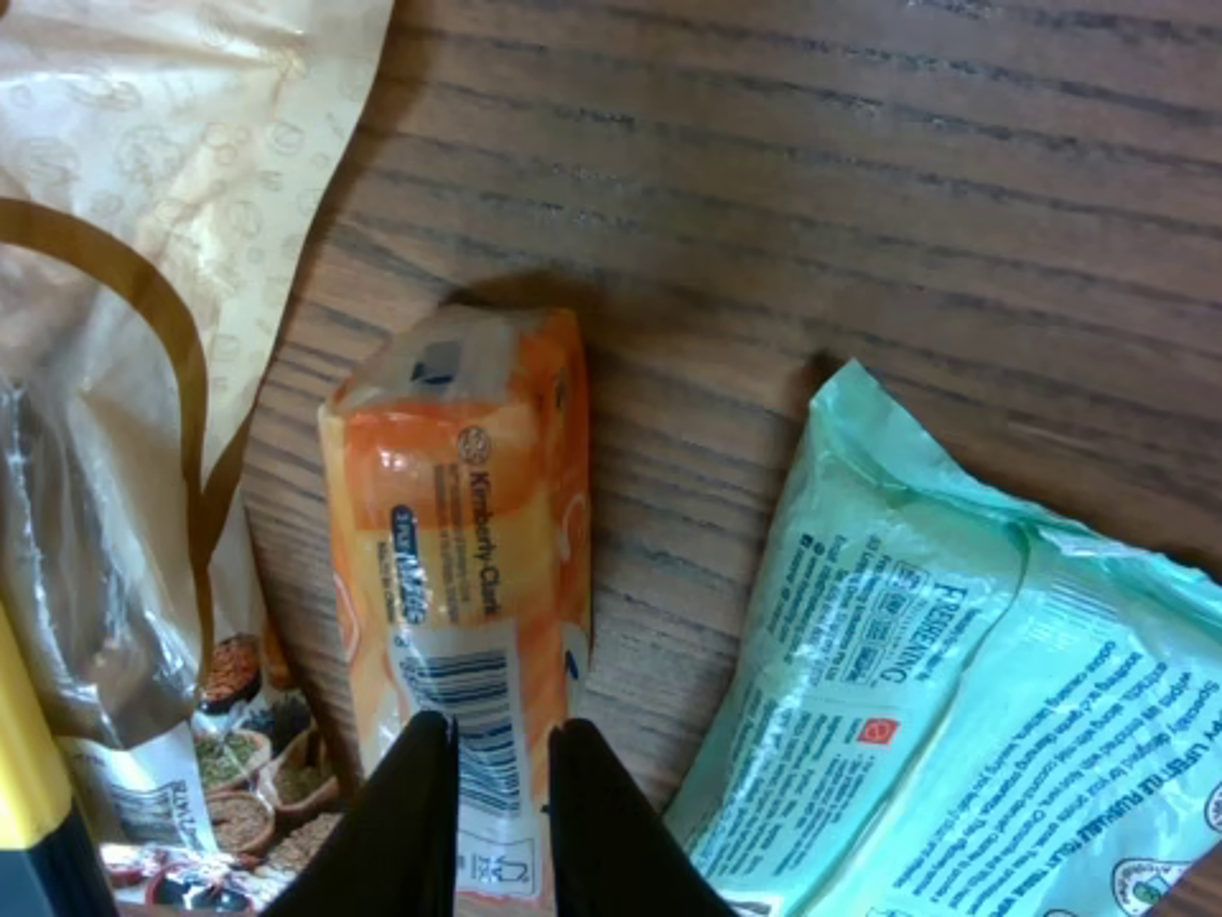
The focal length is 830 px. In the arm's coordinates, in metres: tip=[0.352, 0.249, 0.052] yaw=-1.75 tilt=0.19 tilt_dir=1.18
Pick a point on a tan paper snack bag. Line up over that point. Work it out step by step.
Tan paper snack bag: at (52, 161)
Going straight down, the gripper lands at: (523, 712)
Offset right in the image: about -0.063 m
Offset up in the image: about 0.063 m
Image right, in the arm's axes = (cos(yaw), sin(yaw)) = (cos(-1.75), sin(-1.75)) = (-0.178, -0.984)
Image up, in the arm's axes = (-sin(yaw), cos(yaw)) = (0.984, -0.178)
Move = offset right * image right + offset up * image up = -0.063 * (-0.178, -0.984) + 0.063 * (0.984, -0.178) = (0.073, 0.051) m
Goal = tip + move = (0.352, 0.249) + (0.073, 0.051) = (0.425, 0.300) m
Length of the move = sqrt(0.073^2 + 0.051^2) = 0.089 m
Already lined up (within 0.02 m)? 0.089 >= 0.02, so no
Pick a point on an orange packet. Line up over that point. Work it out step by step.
Orange packet: at (454, 419)
Going straight down, the gripper lands at: (523, 712)
Offset right in the image: about -0.008 m
Offset up in the image: about 0.037 m
Image right, in the arm's axes = (cos(yaw), sin(yaw)) = (cos(-1.75), sin(-1.75)) = (-0.178, -0.984)
Image up, in the arm's axes = (-sin(yaw), cos(yaw)) = (0.984, -0.178)
Move = offset right * image right + offset up * image up = -0.008 * (-0.178, -0.984) + 0.037 * (0.984, -0.178) = (0.038, 0.001) m
Goal = tip + move = (0.352, 0.249) + (0.038, 0.001) = (0.390, 0.250) m
Length of the move = sqrt(0.038^2 + 0.001^2) = 0.038 m
Already lined up (within 0.02 m)? 0.038 >= 0.02, so no
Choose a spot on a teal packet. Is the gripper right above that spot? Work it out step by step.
Teal packet: at (1019, 711)
Going straight down, the gripper lands at: (523, 712)
Offset right in the image: about 0.066 m
Offset up in the image: about -0.007 m
Image right, in the arm's axes = (cos(yaw), sin(yaw)) = (cos(-1.75), sin(-1.75)) = (-0.178, -0.984)
Image up, in the arm's axes = (-sin(yaw), cos(yaw)) = (0.984, -0.178)
Move = offset right * image right + offset up * image up = 0.066 * (-0.178, -0.984) + (-0.007) * (0.984, -0.178) = (-0.019, -0.064) m
Goal = tip + move = (0.352, 0.249) + (-0.019, -0.064) = (0.333, 0.185) m
Length of the move = sqrt((-0.019)^2 + (-0.064)^2) = 0.067 m
Lined up (within 0.02 m)? 0.067 >= 0.02, so no
